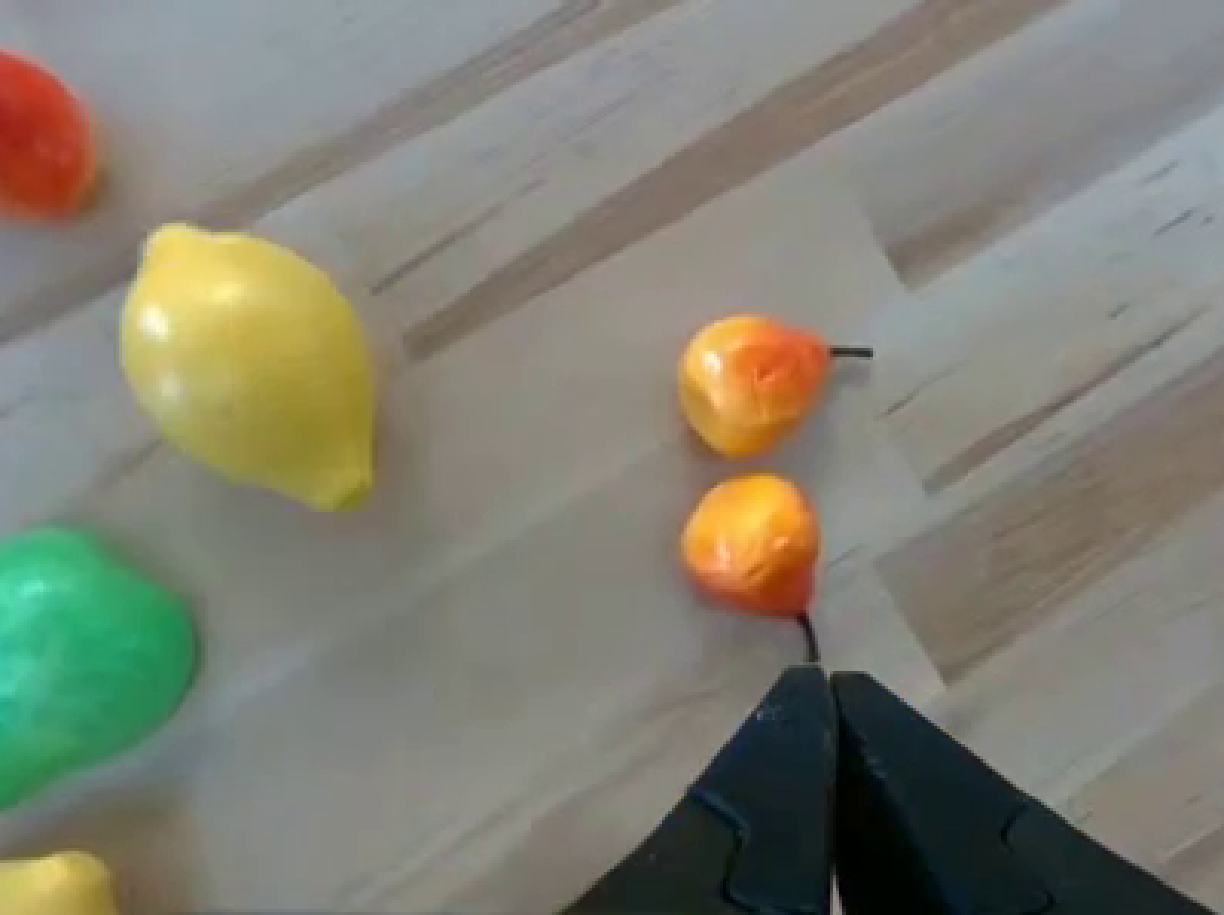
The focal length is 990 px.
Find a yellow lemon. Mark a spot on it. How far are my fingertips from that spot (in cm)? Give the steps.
Where the fingertips would meet: at (821, 730), depth ≈ 11.0 cm
Yellow lemon: at (248, 364), depth ≈ 17.9 cm
Ahead = object depth - fingertip depth = 17.9 - 11.0 = 6.9 cm
Right of the fingertips ≈ -9.8 cm
Down from the fingertips ≈ -5.4 cm
Straight-line distance = √(ahead² + right² + down²) = √(6.9² + (-9.8)² + (-5.4)²) = 13.1 cm
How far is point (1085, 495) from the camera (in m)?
0.261
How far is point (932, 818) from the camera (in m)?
0.071
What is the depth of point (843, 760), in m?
0.086
